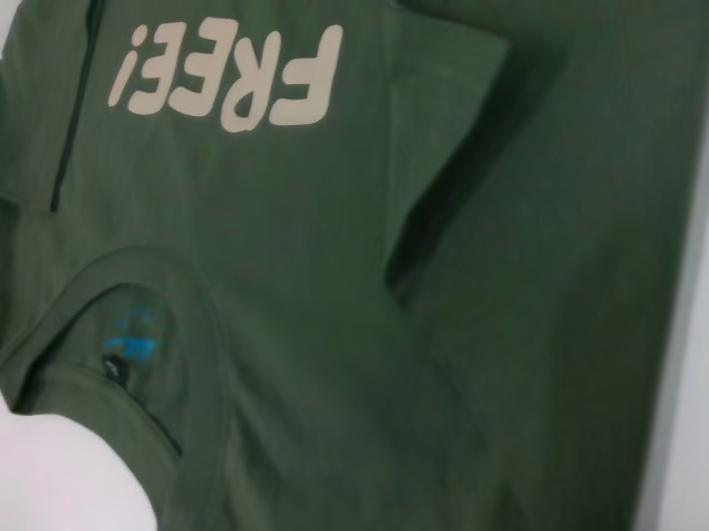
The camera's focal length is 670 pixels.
**Distance from the folded-in sleeve @ x=443, y=133 to the ribbed collar @ x=205, y=333?
a) 0.143m
b) 0.100m
c) 0.205m
d) 0.069m**
a)

**Is the separation between the ribbed collar @ x=205, y=333 and the camera under 0.48m?
a) Yes
b) No**
a)

**Camera-to-point at x=568, y=114 range?
a) 0.542m
b) 0.224m
c) 0.144m
d) 0.349m**
b)

**The point at x=622, y=413 or the folded-in sleeve @ x=443, y=133, which one's closer?
a) the point at x=622, y=413
b) the folded-in sleeve @ x=443, y=133**
a)

